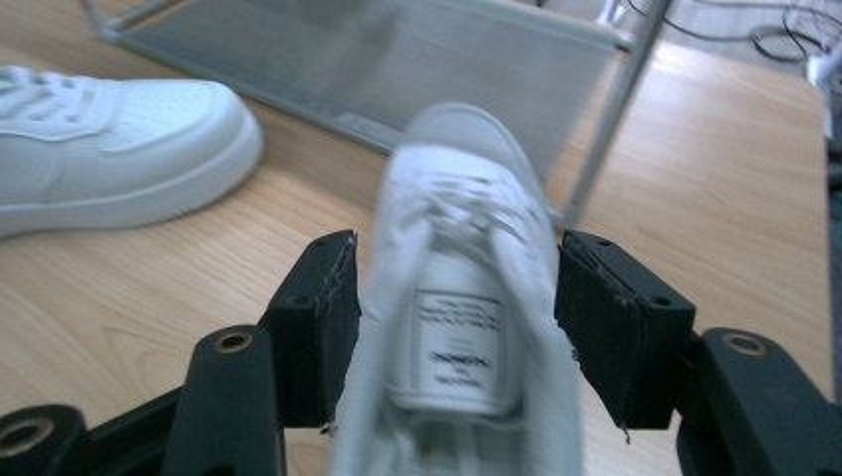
The distance separating the sneaker at (x=128, y=151) and the white label at (x=457, y=342) is roughly 22.6 centimetres.
Between the white label and the sneaker at (x=128, y=151), the one lying at greater depth is the sneaker.
Edge to edge, the white label spans 3.5 centimetres.
